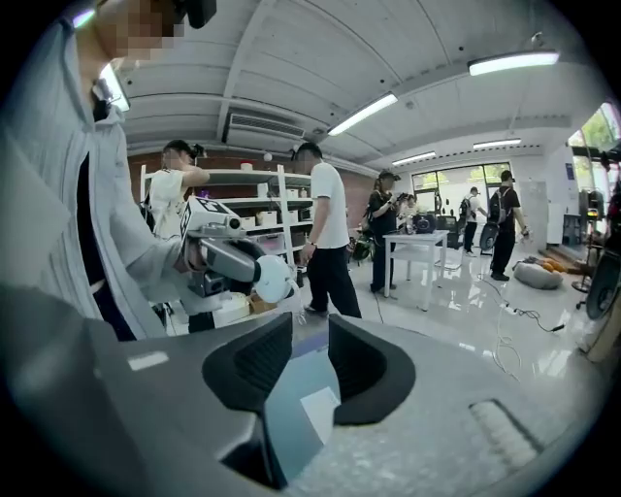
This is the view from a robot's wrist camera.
The surface at (327, 206) further away than the surface at (206, 137)?
No.
Identify the one closer to the camera: the surface at (197, 280) or the surface at (194, 135).
surface at (197, 280)
Tell me: the surface at (281, 154) or the surface at (260, 225), which is nearer the camera?
surface at (260, 225)
Give me the depth of the surface at (322, 120). I need it in m.
2.38
How far would I have to move to get from the surface at (327, 206) to the surface at (322, 120) in a straight line? I need it in m.
2.55
In three-dimensional space, how far apart are the surface at (194, 135) and the surface at (197, 280)? I need it in m.
3.46
